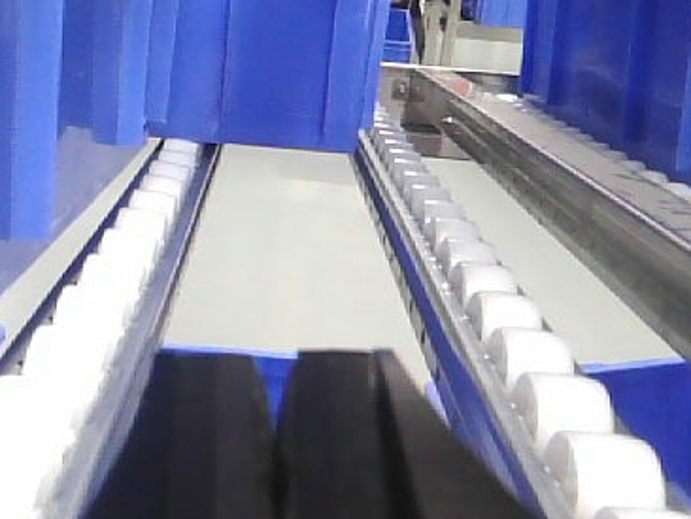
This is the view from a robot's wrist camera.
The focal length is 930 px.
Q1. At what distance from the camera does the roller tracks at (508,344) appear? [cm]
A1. 36.6 centimetres

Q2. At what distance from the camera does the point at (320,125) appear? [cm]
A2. 65.8 centimetres

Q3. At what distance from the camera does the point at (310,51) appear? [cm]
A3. 62.8 centimetres

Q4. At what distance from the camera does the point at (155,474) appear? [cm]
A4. 8.9 centimetres

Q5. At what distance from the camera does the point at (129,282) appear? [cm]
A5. 39.5 centimetres

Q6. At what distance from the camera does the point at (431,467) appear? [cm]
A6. 9.1 centimetres

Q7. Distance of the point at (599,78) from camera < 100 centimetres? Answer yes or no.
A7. Yes

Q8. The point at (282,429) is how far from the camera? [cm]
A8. 9.8 centimetres

